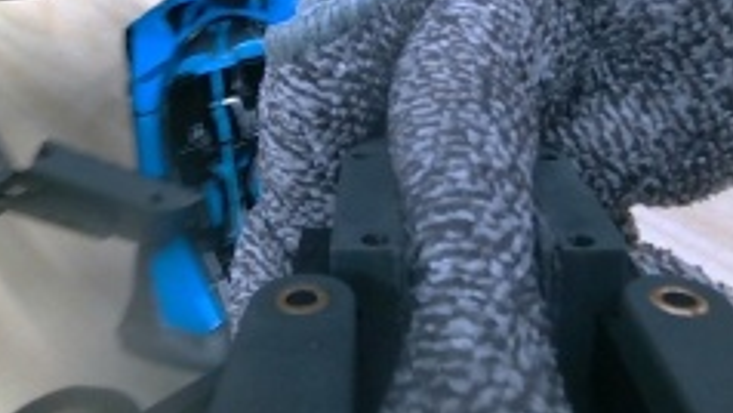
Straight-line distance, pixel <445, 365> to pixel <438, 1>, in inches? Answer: about 1.9 inches
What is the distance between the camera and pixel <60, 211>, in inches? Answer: about 6.3 inches
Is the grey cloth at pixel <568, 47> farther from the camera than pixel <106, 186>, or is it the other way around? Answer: pixel <106, 186>
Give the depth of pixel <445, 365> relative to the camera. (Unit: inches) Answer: about 2.4 inches
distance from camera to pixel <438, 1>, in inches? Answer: about 3.4 inches
